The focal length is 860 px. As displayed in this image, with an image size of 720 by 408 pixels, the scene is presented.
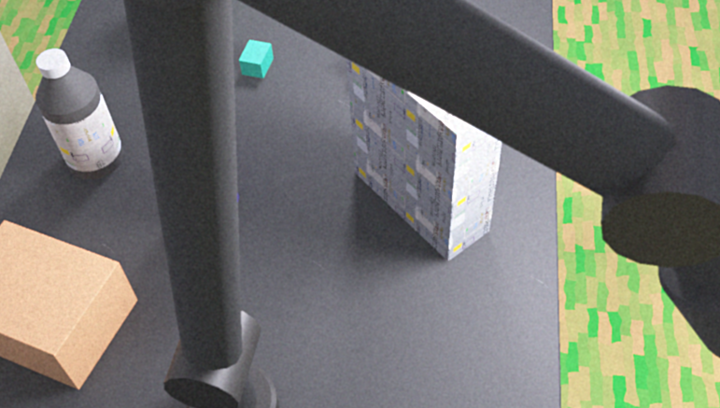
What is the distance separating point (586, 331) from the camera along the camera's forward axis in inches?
64.09

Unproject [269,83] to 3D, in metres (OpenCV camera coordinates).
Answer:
(-0.113, -0.150, 1.071)

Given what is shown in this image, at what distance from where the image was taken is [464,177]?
80.3 cm

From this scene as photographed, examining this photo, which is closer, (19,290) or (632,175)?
(632,175)

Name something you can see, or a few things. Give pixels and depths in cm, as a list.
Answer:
- bottle (77, 117): 91.1 cm
- box (422, 161): 82.5 cm
- block (256, 59): 106.2 cm

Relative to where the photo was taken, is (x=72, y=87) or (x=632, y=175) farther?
(x=72, y=87)

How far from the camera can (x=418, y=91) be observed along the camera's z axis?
0.386 meters

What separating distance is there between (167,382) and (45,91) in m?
0.379

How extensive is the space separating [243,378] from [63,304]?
219 mm

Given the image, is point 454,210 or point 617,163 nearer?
point 617,163

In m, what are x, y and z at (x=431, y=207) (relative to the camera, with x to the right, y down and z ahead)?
(0.072, 0.004, 0.864)

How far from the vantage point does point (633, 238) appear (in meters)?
0.432

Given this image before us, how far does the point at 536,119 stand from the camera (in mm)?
390

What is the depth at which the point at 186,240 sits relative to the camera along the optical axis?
1.705ft

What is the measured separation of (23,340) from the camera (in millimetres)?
786

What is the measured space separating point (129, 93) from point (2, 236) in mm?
282

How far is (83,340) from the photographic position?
32.07 inches

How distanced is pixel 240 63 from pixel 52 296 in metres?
0.392
